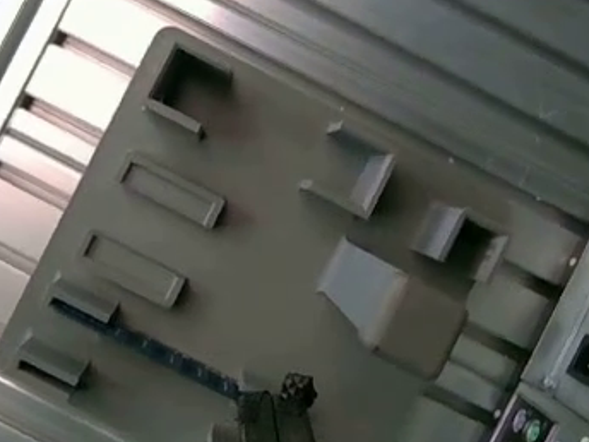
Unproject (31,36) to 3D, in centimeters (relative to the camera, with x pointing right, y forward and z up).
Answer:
(-14.6, 35.7, 10.2)

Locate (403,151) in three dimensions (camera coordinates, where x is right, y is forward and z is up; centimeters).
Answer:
(5.9, 37.9, 3.9)

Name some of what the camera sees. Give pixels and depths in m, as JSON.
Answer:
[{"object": "grey fixture plate", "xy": [266, 250], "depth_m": 0.373}]

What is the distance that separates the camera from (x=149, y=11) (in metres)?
0.364

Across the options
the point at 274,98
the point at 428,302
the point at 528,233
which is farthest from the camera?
the point at 528,233

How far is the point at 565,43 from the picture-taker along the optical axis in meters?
0.389

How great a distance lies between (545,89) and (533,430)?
0.596ft

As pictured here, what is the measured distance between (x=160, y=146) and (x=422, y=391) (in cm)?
19.8

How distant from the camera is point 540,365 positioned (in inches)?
15.33

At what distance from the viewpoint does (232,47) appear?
0.370 meters

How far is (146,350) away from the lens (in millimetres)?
354

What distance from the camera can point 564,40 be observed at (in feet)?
1.276

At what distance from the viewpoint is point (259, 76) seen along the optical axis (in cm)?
36.6

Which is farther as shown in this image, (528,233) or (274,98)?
(528,233)

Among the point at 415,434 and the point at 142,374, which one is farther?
the point at 415,434

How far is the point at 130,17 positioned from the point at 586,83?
25.9 cm

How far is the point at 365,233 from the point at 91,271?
0.489 ft

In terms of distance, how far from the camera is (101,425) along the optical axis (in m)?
0.374
